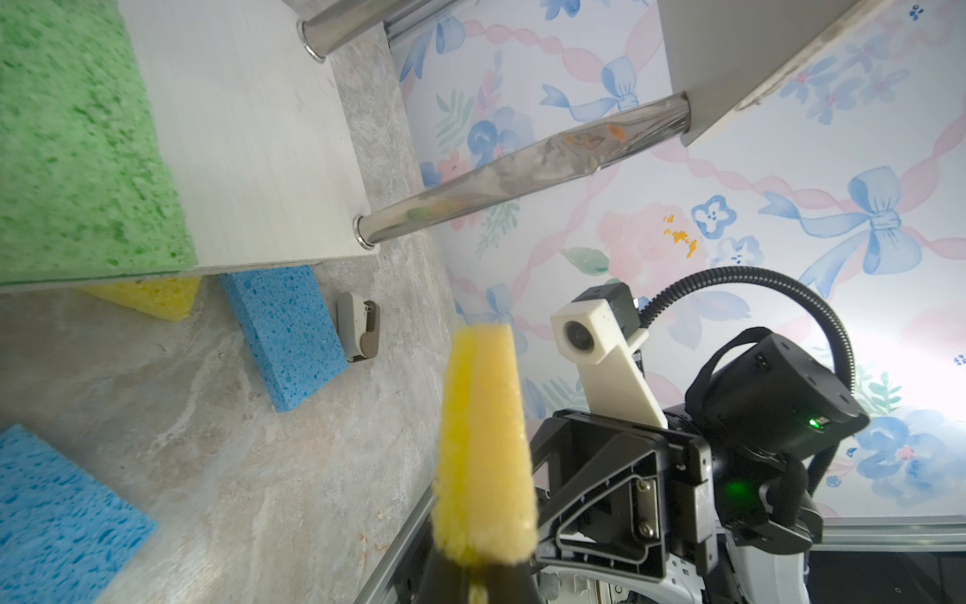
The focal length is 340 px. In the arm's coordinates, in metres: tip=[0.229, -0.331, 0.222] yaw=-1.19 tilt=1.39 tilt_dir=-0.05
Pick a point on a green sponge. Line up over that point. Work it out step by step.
Green sponge: pixel (92, 217)
Spot straight below the gripper: (103, 529)
Offset right in the picture ≈ -0.081 m
Offset up in the picture ≈ 0.085 m
Picture right, in the arm's axes = (cos(yaw), sin(yaw)) = (cos(-1.19), sin(-1.19)) = (0.372, -0.928)
Picture up, in the arm's axes = (-sin(yaw), cos(yaw)) = (0.928, 0.372)
Move = offset right × picture right + offset up × picture up = -0.081 × (0.372, -0.928) + 0.085 × (0.928, 0.372) = (0.049, 0.107) m
New position = tip + move = (0.229, -0.331) + (0.049, 0.107) = (0.278, -0.224) m
Length of the move = √(0.049² + 0.107²) = 0.118 m
Lined up before the move (within 0.02 m)? 0.118 ≥ 0.02, so no
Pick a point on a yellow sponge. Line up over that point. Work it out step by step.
Yellow sponge: pixel (162, 298)
Spot straight below the gripper: (103, 529)
Offset right in the picture ≈ -0.030 m, ignoring height (the point only appears right of the landing spot because of the viewpoint)
Offset up in the picture ≈ 0.107 m
Picture right, in the arm's axes = (cos(yaw), sin(yaw)) = (cos(-1.19), sin(-1.19)) = (0.372, -0.928)
Picture up, in the arm's axes = (-sin(yaw), cos(yaw)) = (0.928, 0.372)
Move = offset right × picture right + offset up × picture up = -0.030 × (0.372, -0.928) + 0.107 × (0.928, 0.372) = (0.088, 0.068) m
New position = tip + move = (0.229, -0.331) + (0.088, 0.068) = (0.317, -0.263) m
Length of the move = √(0.088² + 0.068²) = 0.111 m
Lined up before the move (within 0.02 m)? 0.111 ≥ 0.02, so no
